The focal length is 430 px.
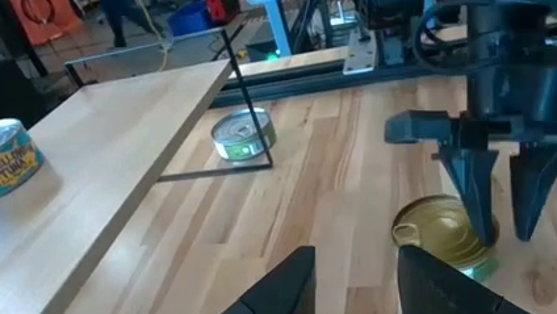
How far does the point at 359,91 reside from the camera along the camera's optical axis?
656mm

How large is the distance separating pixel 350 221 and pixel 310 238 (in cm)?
4.3

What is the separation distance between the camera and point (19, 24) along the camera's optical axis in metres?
3.929

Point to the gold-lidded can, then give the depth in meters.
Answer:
(443,233), 0.337 meters

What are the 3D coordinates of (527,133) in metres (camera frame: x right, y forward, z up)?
(0.176, 0.286, 0.017)

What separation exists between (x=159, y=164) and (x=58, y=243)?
0.292 feet

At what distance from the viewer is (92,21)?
16.383ft

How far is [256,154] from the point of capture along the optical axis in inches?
22.62

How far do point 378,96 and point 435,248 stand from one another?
13.34 inches

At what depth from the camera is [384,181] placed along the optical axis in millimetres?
458

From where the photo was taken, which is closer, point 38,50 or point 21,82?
point 21,82

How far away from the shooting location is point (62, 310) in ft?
0.764

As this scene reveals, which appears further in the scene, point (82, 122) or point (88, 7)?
point (88, 7)

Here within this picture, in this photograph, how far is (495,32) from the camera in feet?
0.967

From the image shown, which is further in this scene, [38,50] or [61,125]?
[38,50]

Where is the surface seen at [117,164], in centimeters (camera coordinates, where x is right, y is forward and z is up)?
(-12.1, 33.9, -0.7)

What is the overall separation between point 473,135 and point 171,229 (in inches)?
13.80

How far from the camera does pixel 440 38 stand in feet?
2.289
